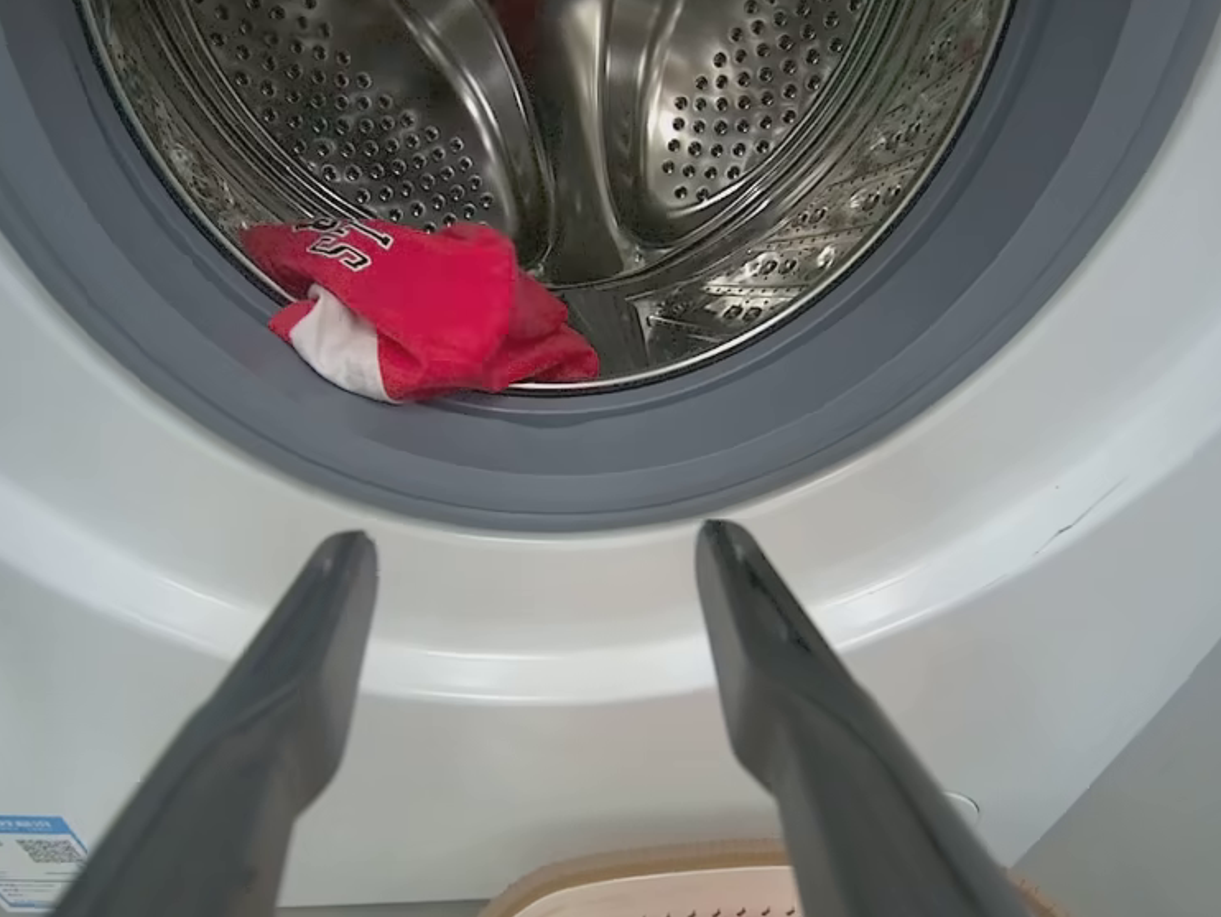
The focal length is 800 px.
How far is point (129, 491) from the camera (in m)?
0.261
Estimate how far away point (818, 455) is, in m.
0.275
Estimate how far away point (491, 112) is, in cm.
51.2
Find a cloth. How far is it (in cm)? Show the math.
Position in the image: (418, 321)
Edge pixels: (417, 229), (422, 397)
Size in pixels = sqrt((422 - 417)^2 + (397 - 229)^2) = 168 px
Real size: about 6.5 cm
Depth = focal length * real size / size in pixels = 800 * 6.5 / 168 = 31.0 cm
